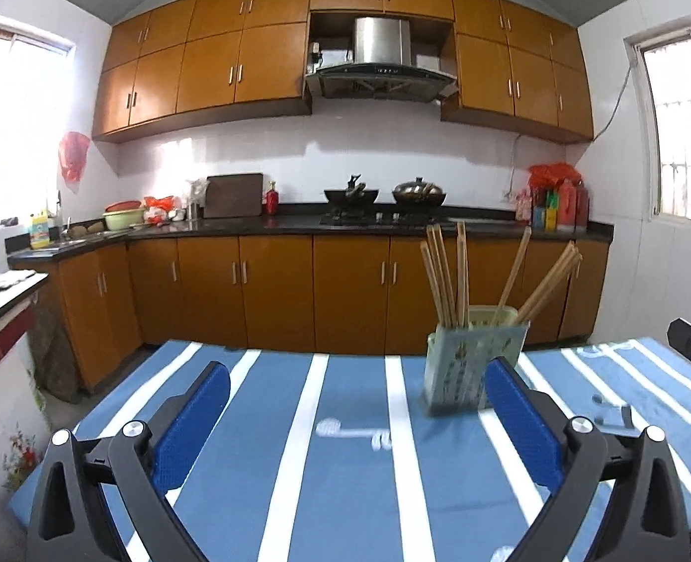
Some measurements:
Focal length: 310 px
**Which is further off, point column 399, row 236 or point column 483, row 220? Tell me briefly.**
It would be point column 483, row 220.

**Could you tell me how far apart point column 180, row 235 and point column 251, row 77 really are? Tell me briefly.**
~0.98m

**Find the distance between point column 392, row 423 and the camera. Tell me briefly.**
Roughly 0.39m from the viewpoint.

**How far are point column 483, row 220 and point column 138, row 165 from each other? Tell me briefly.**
About 2.67m apart.

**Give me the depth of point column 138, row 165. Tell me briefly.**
I'd say 1.90m.

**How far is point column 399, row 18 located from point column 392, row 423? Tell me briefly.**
Best guess: 2.08m.

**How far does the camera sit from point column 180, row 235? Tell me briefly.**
It's about 1.47m away.

